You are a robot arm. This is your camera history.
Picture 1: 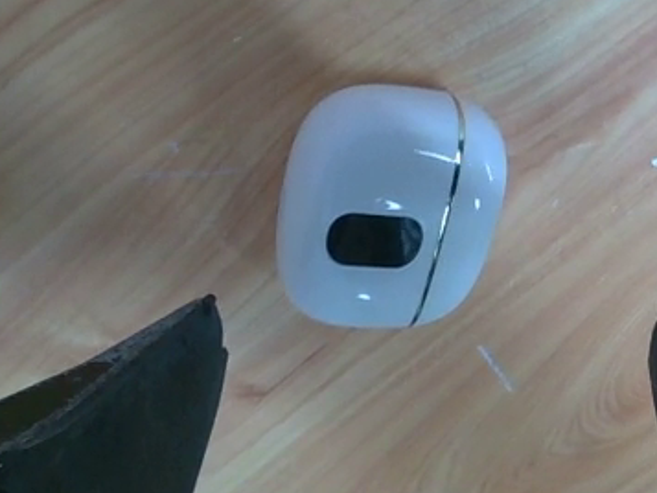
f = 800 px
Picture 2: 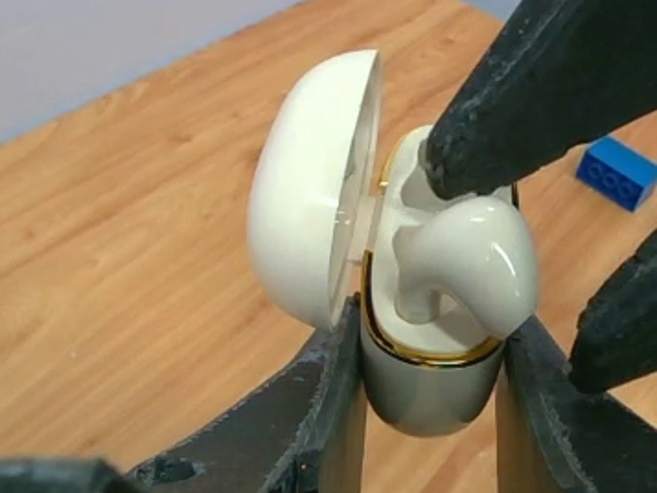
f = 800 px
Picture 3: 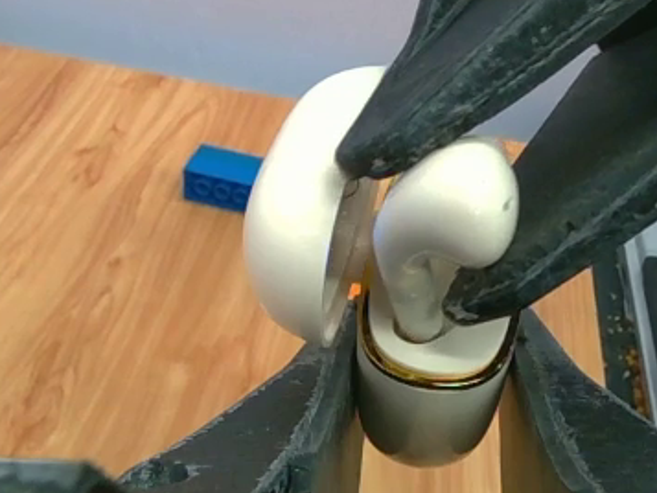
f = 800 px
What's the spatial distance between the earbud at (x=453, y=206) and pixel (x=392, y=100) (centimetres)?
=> 1.7
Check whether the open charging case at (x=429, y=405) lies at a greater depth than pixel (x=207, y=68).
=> No
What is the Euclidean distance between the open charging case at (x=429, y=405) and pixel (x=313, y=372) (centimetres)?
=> 1.6
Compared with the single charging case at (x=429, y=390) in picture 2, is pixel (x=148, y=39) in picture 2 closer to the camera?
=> No
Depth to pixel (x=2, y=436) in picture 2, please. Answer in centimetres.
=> 49.7
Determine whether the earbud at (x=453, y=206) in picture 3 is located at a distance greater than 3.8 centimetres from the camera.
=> Yes
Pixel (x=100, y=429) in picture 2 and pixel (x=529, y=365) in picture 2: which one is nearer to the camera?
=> pixel (x=529, y=365) in picture 2
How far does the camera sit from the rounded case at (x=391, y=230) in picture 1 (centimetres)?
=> 15.6
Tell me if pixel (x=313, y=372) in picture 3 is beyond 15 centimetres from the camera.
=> No
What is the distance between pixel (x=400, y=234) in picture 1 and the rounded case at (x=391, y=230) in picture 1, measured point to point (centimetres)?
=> 0.2
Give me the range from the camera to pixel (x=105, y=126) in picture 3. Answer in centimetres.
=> 74.0
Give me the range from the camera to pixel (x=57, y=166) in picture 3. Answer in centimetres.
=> 69.1
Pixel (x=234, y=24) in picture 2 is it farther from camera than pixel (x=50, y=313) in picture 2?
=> Yes
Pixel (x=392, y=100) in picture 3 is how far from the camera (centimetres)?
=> 9.7
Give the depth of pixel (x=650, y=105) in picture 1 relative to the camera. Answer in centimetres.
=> 17.9
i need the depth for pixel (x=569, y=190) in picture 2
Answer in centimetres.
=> 69.0
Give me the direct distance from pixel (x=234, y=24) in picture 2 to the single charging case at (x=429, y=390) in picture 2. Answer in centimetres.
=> 74.5
